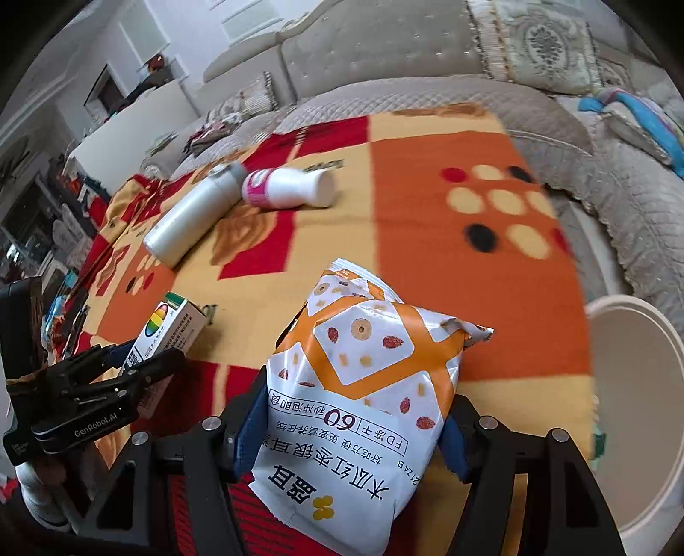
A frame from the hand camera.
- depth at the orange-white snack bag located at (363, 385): 8.8 cm
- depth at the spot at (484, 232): 18.6 cm
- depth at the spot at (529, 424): 10.8 cm
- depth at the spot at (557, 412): 10.4 cm
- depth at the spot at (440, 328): 8.7 cm
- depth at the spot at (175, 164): 129.5 cm
